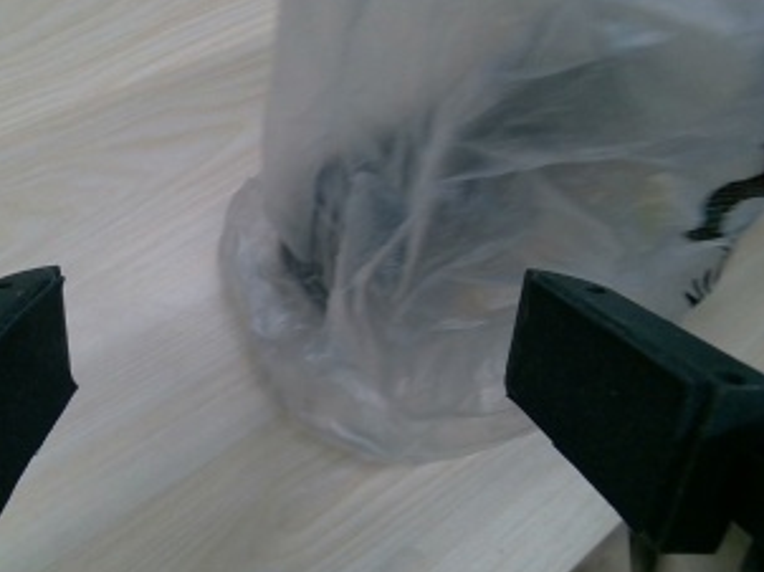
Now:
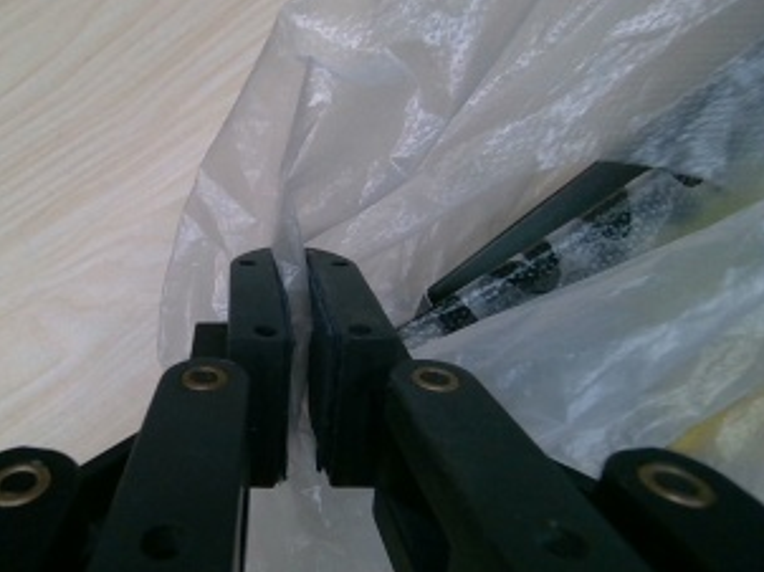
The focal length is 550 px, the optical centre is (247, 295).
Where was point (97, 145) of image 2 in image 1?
[50, 98]
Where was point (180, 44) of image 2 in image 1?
[123, 40]
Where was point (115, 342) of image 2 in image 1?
[56, 238]
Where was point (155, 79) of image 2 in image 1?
[101, 60]
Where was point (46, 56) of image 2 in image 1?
[9, 30]
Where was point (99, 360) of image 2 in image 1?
[42, 250]
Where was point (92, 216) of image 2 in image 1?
[42, 147]
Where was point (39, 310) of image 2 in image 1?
out of view
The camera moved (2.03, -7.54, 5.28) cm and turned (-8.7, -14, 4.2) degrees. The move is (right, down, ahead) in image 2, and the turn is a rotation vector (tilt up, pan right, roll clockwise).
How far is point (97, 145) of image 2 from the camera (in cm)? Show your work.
Match in image 1: (50, 98)
Lens distortion: small
Without the rotation = (50, 98) rotated by (8.7, 14, -4.2) degrees = (168, 23)
Parallax in y = 23 - 145 = -122 px
Pixels from centre = 23 - 295 = -272 px
Depth = (focal length × move down - pixels from centre × move ahead) / parallax = (550 × (-7.54) - (-272) × 5.28) / (-122) = (-4147 - (-1436.16)) / (-122) = -2710.84 / (-122) = 22.2 cm
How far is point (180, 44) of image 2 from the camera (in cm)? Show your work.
Match in image 1: (123, 40)
Lens distortion: small
Without the rotation = (123, 40) rotated by (8.7, 14, -4.2) degrees = (233, -55)
Parallax in y = -55 - 44 = -99 px
Pixels from centre = -55 - 295 = -350 px
Depth = (focal length × move down - pixels from centre × move ahead) / parallax = (550 × (-7.54) - (-350) × 5.28) / (-99) = (-4147 - (-1848)) / (-99) = -2299 / (-99) = 23.2 cm
